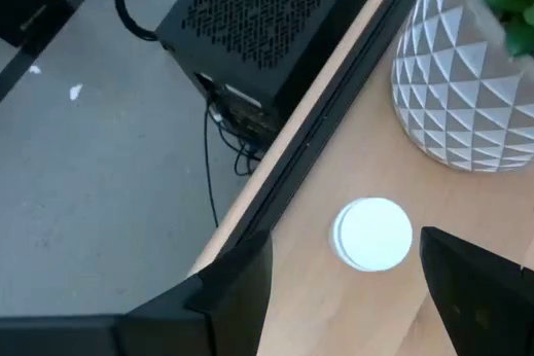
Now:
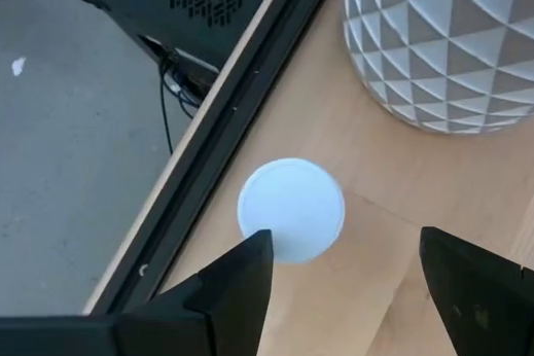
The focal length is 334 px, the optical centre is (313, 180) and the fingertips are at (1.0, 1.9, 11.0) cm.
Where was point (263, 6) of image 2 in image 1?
[329, 67]
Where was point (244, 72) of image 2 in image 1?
[317, 117]
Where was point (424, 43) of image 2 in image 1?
[458, 110]
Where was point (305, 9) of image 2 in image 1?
[363, 73]
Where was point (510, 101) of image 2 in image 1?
[518, 150]
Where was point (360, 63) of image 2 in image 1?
[405, 115]
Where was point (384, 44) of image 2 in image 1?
[427, 106]
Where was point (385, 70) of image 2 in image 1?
[425, 122]
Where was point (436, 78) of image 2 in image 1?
[465, 132]
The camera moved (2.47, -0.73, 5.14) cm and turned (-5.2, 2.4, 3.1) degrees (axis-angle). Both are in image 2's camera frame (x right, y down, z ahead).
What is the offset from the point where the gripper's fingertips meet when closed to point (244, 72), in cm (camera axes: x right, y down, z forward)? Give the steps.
Same point in image 1: (317, 117)
Lens distortion: small
Corrected for the turn = (317, 117) rotated by (5.2, -2.4, -3.1) degrees = (299, 85)
Parallax in x = 299 - 244 = 55 px
Pixels from centre = 299 - 313 = -14 px
Depth = (focal length * move right - pixels from centre * move ahead) / parallax = (334 * 2.47 - (-14) * 5.14) / 55 = (824.98 - (-71.96)) / 55 = 896.94 / 55 = 16.3 cm
Right of the camera = (x - centre x) * depth / focal length = (244 - 313) * 16.3 / 334 = -3.4 cm
Down from the camera = (y - centre y) * depth / focal length = (72 - 180) * 16.3 / 334 = -5.3 cm
From the fingertips = (right, down, depth) - fingertips = (-3.4, -5.3, 16.3) - (1.0, 1.9, 11.0) = (-4.4, -7.2, 5.3) cm
Between the fingers? no
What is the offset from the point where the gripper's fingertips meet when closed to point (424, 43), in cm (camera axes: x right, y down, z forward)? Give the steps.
Same point in image 1: (458, 110)
Lens distortion: small
Corrected for the turn = (458, 110) rotated by (5.2, -2.4, -3.1) degrees = (440, 72)
Parallax in y = 72 - 43 = 29 px
Pixels from centre = 72 - 180 = -108 px
Depth = (focal length * move down - pixels from centre * move ahead) / parallax = (334 * (-0.73) - (-108) * 5.14) / 29 = (-243.82 - (-555.12)) / 29 = 311.3 / 29 = 10.7 cm
Right of the camera = (x - centre x) * depth / focal length = (424 - 313) * 10.7 / 334 = 3.6 cm
Down from the camera = (y - centre y) * depth / focal length = (43 - 180) * 10.7 / 334 = -4.4 cm
From the fingertips = (right, down, depth) - fingertips = (3.6, -4.4, 10.7) - (1.0, 1.9, 11.0) = (2.6, -6.3, -0.3) cm
Between the fingers? no
